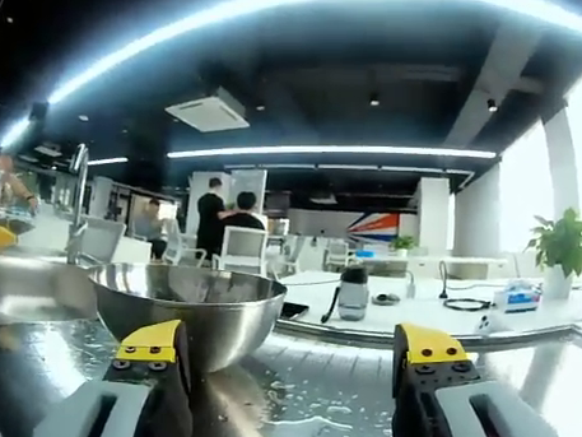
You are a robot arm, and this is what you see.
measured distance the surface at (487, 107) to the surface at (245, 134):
3.5 metres.
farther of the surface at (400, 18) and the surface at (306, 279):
The surface at (400, 18).
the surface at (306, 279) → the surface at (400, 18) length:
2.2 metres.
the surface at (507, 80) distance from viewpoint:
2.0 metres.
